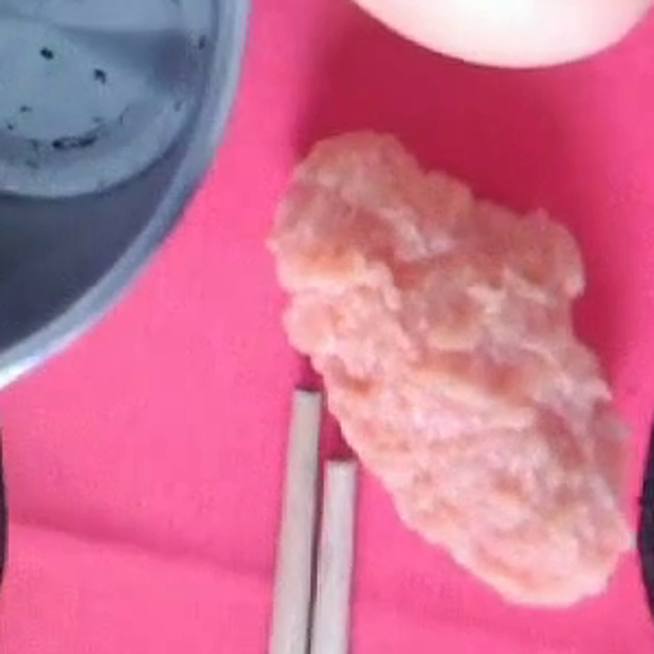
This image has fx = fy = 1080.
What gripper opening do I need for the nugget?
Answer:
3.7 centimetres
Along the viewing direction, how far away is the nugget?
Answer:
14.6 centimetres
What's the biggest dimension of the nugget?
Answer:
6.8 centimetres
